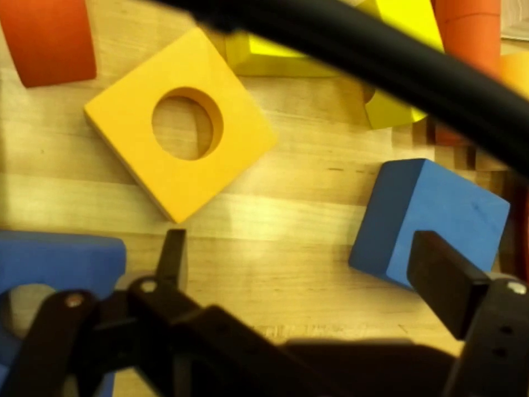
Of the yellow block @ column 188, row 73 and the red-orange block @ column 45, row 24, which lies nearer to the camera? Answer in a sentence.
=> The red-orange block is in front.
Determine whether the yellow block @ column 188, row 73 is narrower than 10cm.
=> Yes
Tell me the distance from the viewpoint to the plain blue block @ column 425, row 199. In cm, please. Tell me briefly.
=> About 24.6cm from the camera.
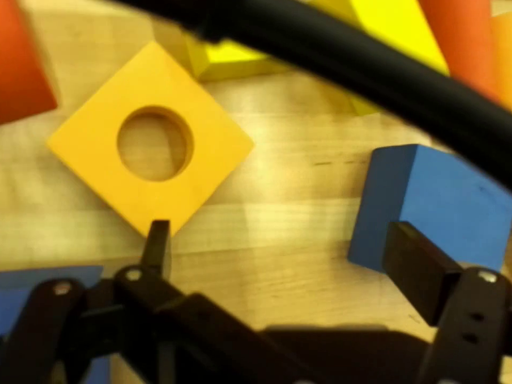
Tell me the distance from the viewpoint to the plain blue block @ column 428, row 191. In cm, please. Tell me briefly.
=> About 22.1cm from the camera.
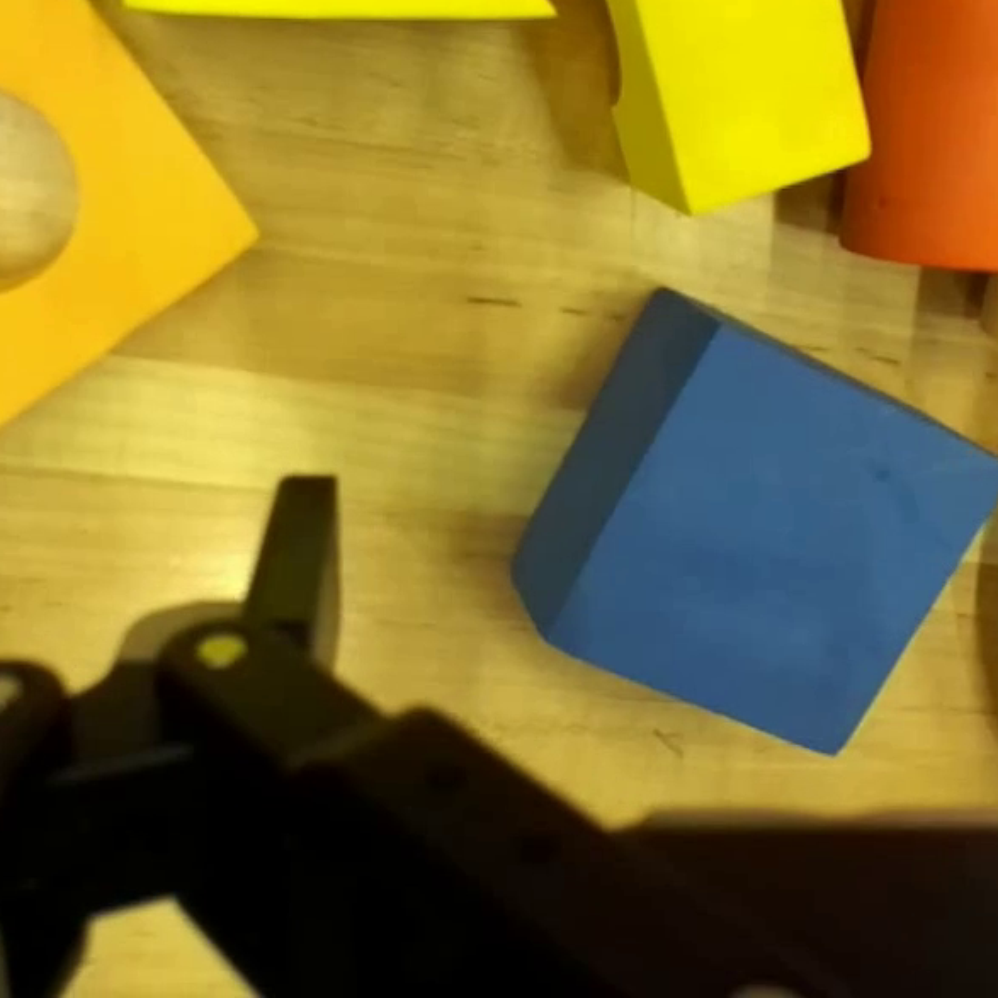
Tell me the distance from the viewpoint to the plain blue block @ column 765, row 507. In cm, please. Tell me briefly.
=> About 25.5cm from the camera.
